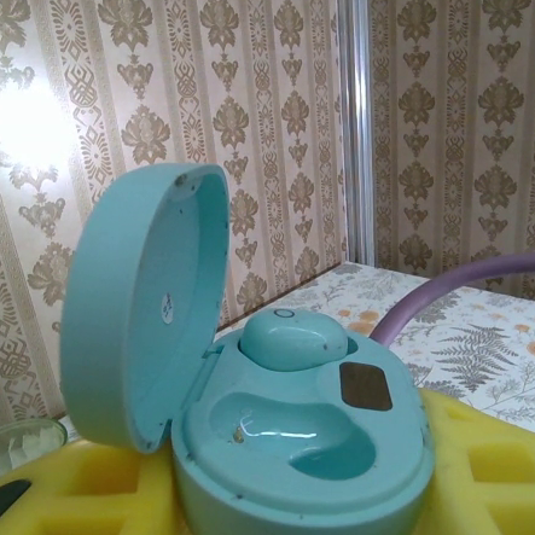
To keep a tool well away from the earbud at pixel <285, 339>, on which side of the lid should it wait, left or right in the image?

left

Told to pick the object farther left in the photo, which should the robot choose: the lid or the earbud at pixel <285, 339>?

the lid

